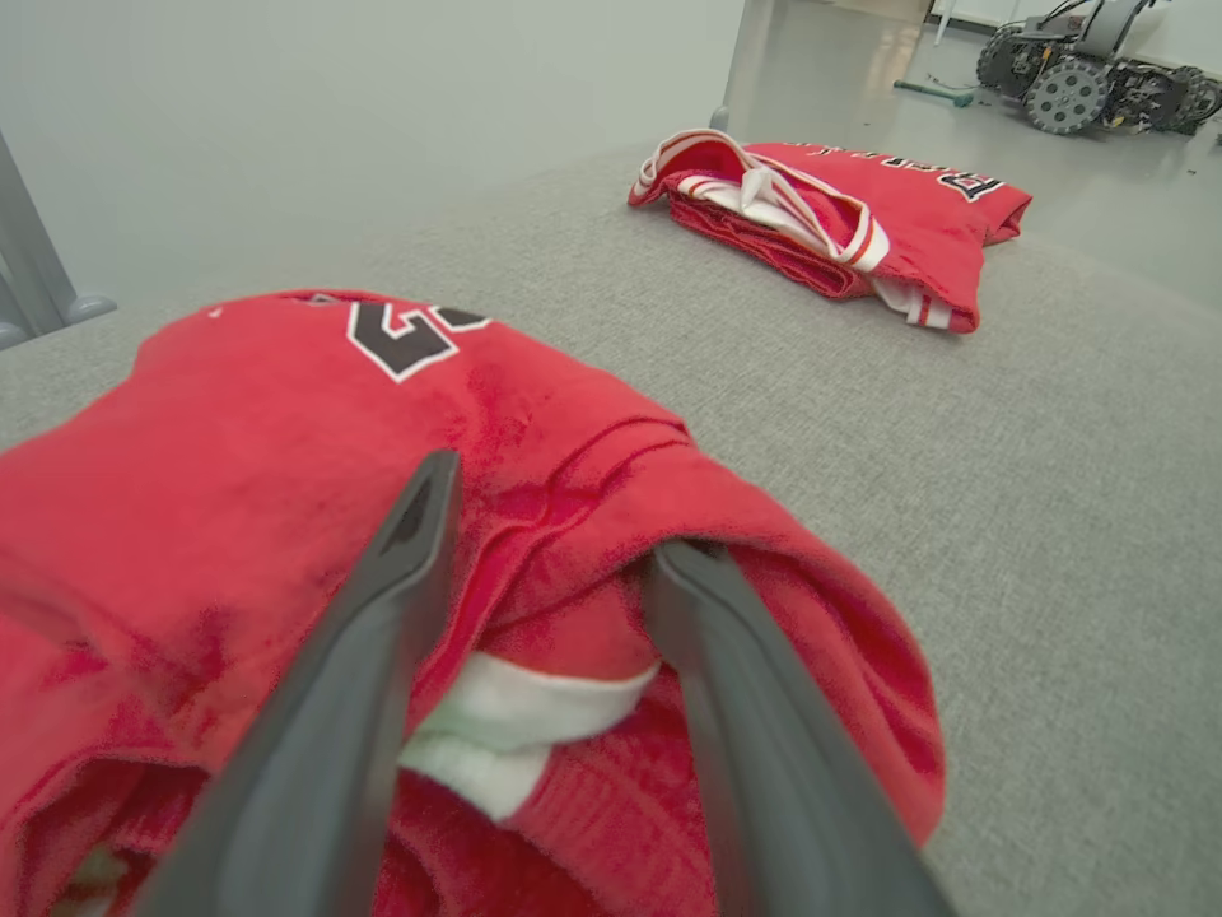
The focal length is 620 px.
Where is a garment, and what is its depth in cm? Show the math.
Position in the image: (872, 224)
Endpoints: (651, 157), (981, 260)
Size in the image = √((981 - 651)² + (260 - 157)²) = 346 px
True size ≈ 17.9 cm
Depth = focal length × true size / size in the image = 620 × 17.9 / 346 = 32.1 cm
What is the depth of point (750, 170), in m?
0.324
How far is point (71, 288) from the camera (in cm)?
51.4
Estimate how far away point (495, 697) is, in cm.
9.6
